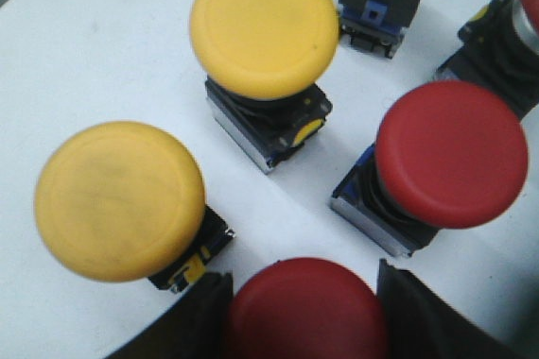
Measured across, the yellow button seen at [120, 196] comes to 37 mm.
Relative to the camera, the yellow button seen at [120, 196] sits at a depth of 106 mm.
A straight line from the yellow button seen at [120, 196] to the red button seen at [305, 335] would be 52 mm long.
